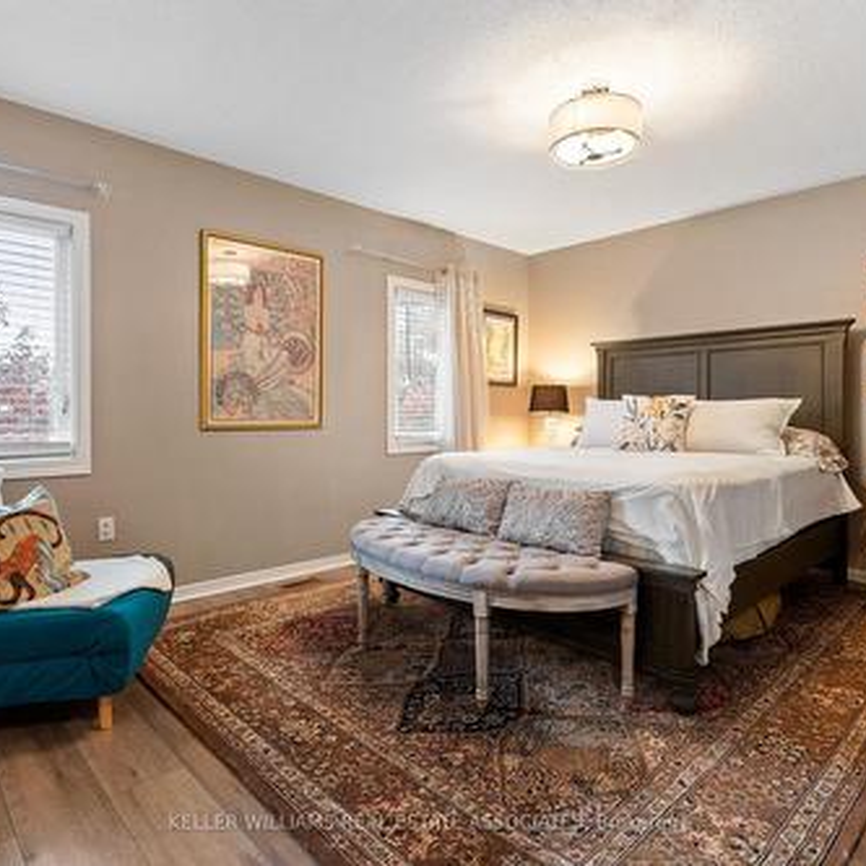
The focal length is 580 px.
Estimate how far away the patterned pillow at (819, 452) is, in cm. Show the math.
Edge pixels: (781, 433), (848, 463)
Real span ≈ 42.9 cm
Span in pixels = √((848 - 781)² + (463 - 433)²) = 73 px
Distance = focal length × real span / span in pixels = 580 × 42.9 / 73 = 340.8 cm
